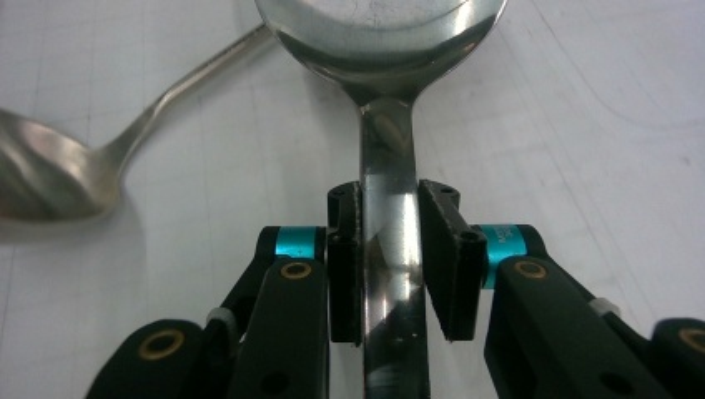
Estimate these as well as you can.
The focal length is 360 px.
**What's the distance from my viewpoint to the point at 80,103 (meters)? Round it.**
0.16m

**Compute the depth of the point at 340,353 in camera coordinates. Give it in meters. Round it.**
0.11m

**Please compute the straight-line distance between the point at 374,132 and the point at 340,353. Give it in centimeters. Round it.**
7cm

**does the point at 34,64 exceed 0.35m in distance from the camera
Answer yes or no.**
no

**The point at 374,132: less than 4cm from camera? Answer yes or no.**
no

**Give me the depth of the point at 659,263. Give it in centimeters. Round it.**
13cm

